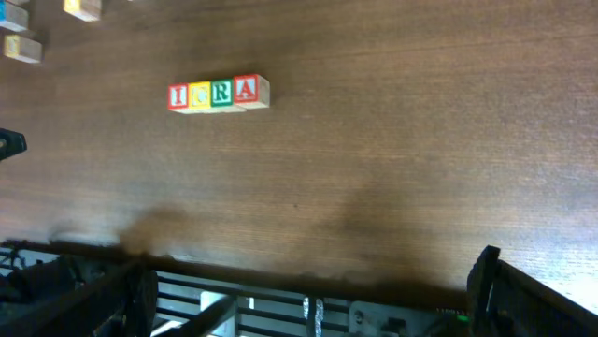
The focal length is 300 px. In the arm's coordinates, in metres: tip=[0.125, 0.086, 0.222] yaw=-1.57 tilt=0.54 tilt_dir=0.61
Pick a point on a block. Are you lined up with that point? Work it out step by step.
Block: pixel (252, 85)
Where the gripper would land: (369, 203)
Gap right in the picture ≈ -0.121 m
Gap up in the picture ≈ 0.124 m
Picture right, in the arm's axes = (cos(yaw), sin(yaw)) = (cos(-1.57), sin(-1.57)) = (0.001, -1.000)
Picture up, in the arm's axes = (-sin(yaw), cos(yaw)) = (1.000, 0.001)
Move = gap right × picture right + gap up × picture up = -0.121 × (0.001, -1.000) + 0.124 × (1.000, 0.001) = (0.124, 0.121) m
New position = tip + move = (0.125, 0.086) + (0.124, 0.121) = (0.249, 0.207) m
Length of the move = √(0.124² + 0.121²) = 0.173 m
Lined up (within 0.02 m)? 0.173 ≥ 0.02, so no
